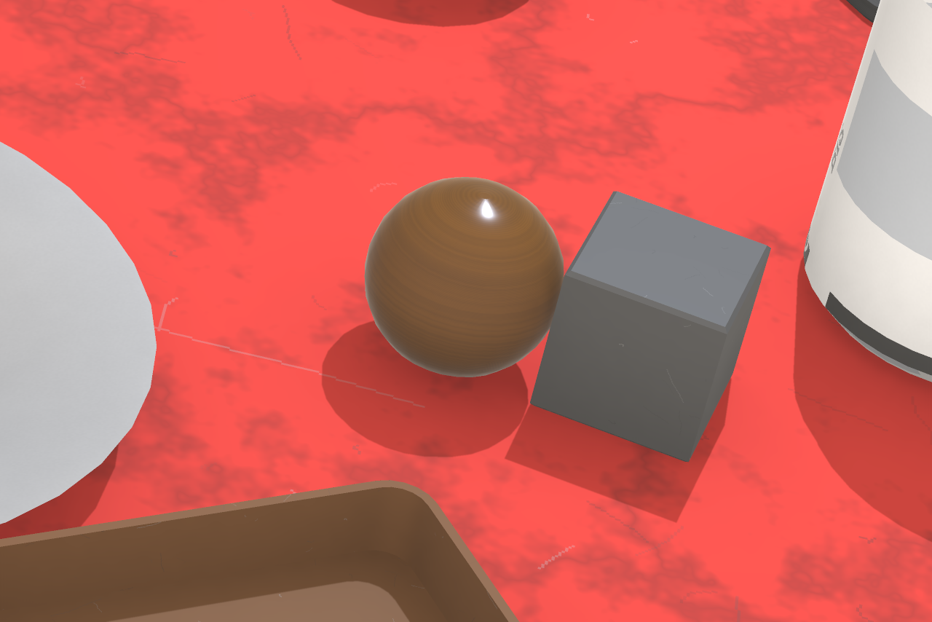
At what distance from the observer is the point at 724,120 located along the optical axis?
1.195 meters

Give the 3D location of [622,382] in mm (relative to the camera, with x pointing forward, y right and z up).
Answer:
(1055, 39, -18)

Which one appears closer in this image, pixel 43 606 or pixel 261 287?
pixel 43 606

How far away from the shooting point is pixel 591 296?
1045 millimetres

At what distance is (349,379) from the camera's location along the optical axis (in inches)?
41.82

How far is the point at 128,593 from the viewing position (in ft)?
3.195

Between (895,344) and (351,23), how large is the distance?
19.3 centimetres

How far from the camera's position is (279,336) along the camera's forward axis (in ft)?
3.512

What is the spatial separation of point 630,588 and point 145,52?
236 millimetres

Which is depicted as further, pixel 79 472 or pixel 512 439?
pixel 512 439

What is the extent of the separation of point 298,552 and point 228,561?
0.018 m

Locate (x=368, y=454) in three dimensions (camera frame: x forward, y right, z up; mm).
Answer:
(1039, -24, -35)

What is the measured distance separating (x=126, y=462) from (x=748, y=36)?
0.296 meters

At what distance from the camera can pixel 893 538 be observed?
1.056 m

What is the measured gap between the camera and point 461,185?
105.3cm

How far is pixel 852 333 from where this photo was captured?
3.658ft

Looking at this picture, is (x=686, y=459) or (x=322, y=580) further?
(x=686, y=459)
